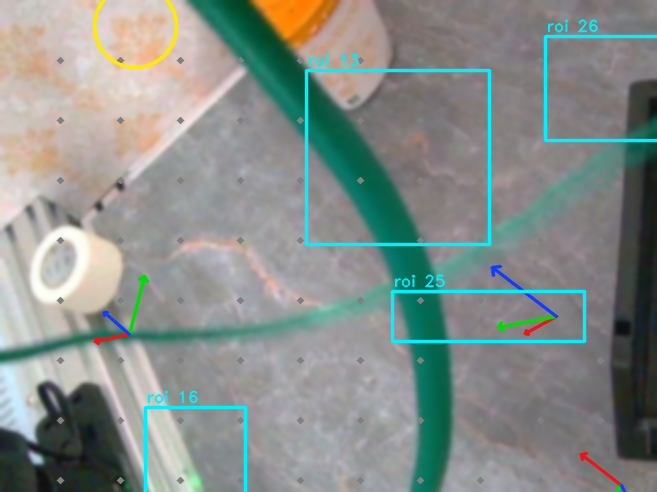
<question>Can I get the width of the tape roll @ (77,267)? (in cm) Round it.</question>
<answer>Roughly 8 cm</answer>
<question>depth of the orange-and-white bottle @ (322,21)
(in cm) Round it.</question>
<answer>Roughly 37 cm</answer>
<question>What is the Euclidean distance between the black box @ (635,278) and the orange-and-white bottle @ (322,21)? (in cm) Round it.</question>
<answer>Roughly 25 cm</answer>
